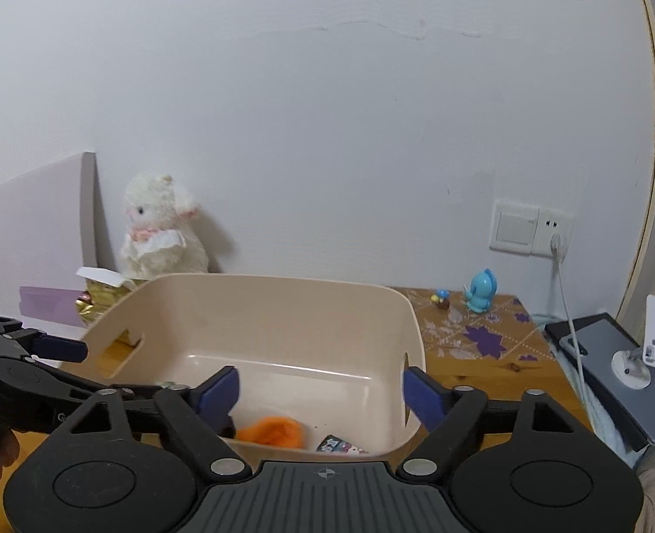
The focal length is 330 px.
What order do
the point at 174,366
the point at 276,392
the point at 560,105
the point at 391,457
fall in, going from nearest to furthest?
1. the point at 391,457
2. the point at 276,392
3. the point at 174,366
4. the point at 560,105

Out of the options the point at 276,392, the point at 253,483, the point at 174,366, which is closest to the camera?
the point at 253,483

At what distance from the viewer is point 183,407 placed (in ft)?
0.251

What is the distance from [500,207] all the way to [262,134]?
423 millimetres

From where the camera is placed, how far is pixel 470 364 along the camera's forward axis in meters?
0.390

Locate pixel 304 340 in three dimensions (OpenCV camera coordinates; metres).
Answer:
(-0.026, 0.084, 0.366)

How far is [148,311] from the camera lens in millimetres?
342

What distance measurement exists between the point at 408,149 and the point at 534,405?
485 mm

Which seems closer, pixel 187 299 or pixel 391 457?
pixel 391 457

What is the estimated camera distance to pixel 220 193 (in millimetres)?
563

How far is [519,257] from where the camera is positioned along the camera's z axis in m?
0.535

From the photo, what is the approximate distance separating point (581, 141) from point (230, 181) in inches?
25.42

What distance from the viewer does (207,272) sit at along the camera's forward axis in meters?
0.571

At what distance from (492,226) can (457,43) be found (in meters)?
0.322

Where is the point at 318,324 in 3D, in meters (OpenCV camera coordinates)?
(-0.010, 0.063, 0.356)

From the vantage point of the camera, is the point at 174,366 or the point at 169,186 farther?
the point at 169,186

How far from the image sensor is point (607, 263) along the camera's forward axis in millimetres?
504

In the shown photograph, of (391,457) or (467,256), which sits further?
(467,256)

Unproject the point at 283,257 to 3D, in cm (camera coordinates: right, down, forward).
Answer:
(-8.1, -1.7, 59.9)

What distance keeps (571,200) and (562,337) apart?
25.5 cm

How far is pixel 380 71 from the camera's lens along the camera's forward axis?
0.448 m

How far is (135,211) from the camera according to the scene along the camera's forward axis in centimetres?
47.2

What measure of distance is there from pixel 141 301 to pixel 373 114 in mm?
426
